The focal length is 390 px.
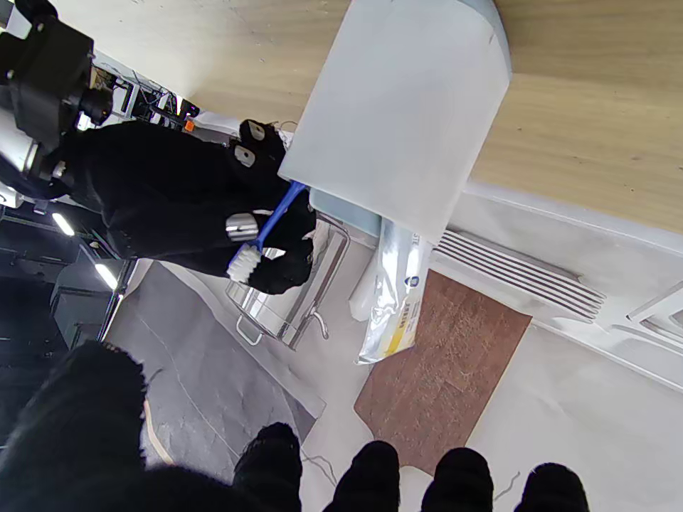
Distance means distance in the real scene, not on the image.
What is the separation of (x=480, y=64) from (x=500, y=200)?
1.125 ft

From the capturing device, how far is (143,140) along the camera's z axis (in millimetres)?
236

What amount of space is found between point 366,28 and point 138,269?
1.060 meters

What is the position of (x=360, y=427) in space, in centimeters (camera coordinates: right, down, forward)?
(2.7, 24.9, 55.6)

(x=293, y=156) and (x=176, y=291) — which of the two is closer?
(x=293, y=156)

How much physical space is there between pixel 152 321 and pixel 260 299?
38.7cm

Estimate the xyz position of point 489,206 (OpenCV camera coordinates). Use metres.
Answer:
(0.196, -0.065, 0.517)

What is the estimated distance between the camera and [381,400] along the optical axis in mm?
547

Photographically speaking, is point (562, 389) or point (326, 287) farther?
point (326, 287)

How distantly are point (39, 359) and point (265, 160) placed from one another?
3.804m

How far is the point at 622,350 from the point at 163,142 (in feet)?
1.544

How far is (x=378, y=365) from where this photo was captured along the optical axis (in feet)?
1.851

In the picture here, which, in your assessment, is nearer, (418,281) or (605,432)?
(418,281)

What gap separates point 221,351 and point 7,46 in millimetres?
671

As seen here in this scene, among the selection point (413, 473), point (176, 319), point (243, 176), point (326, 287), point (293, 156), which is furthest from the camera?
point (176, 319)

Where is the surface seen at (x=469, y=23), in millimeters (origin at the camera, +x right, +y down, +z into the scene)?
(60, -109, 185)

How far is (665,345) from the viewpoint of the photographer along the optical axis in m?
0.379

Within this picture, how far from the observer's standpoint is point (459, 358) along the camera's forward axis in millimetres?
502

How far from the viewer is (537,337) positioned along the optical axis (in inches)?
18.42

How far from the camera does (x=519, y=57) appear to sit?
0.724ft

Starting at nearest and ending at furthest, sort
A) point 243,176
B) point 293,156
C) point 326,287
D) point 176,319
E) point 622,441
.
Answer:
point 293,156
point 243,176
point 622,441
point 326,287
point 176,319

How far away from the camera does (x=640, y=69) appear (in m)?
0.187

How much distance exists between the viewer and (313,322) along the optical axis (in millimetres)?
656
